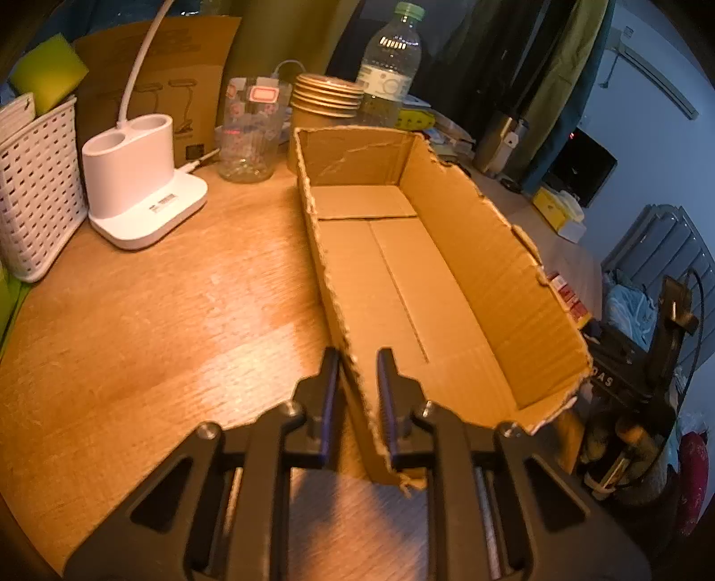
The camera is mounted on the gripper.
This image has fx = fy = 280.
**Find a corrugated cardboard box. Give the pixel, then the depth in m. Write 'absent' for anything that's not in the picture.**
(501, 276), 0.178m

